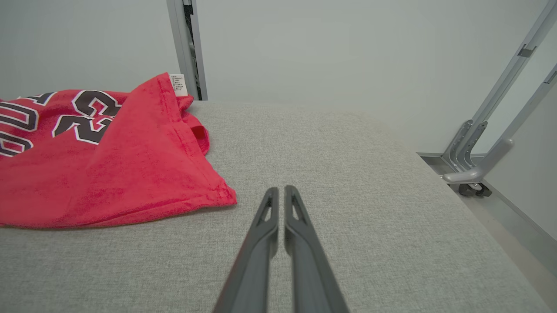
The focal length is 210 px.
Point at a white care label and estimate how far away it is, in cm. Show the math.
Position in the image: (176, 77)
Edges: (176, 74), (181, 96)
Size in pixels = √((181 - 176)² + (96 - 74)²) = 23 px
True size ≈ 3.2 cm
Distance = focal length × true size / size in pixels = 210 × 3.2 / 23 = 29.2 cm
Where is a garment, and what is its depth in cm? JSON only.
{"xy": [82, 181], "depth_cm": 17.6}
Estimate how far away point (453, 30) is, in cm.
60.0
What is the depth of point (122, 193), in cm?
18.0
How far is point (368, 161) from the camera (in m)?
0.288
